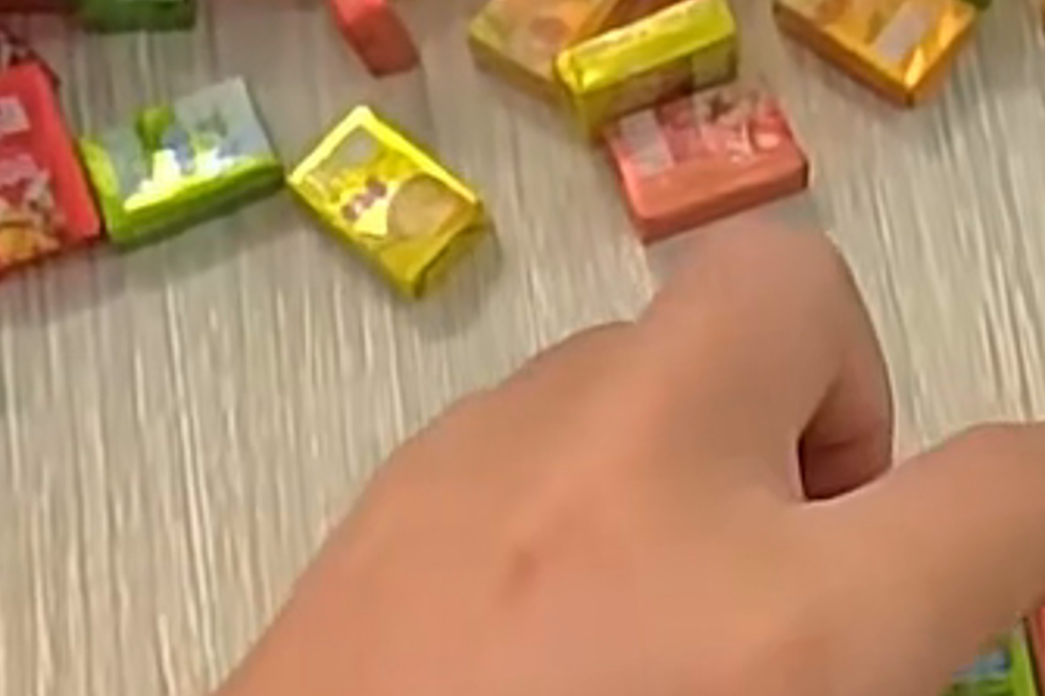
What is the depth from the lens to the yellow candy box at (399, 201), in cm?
26.1
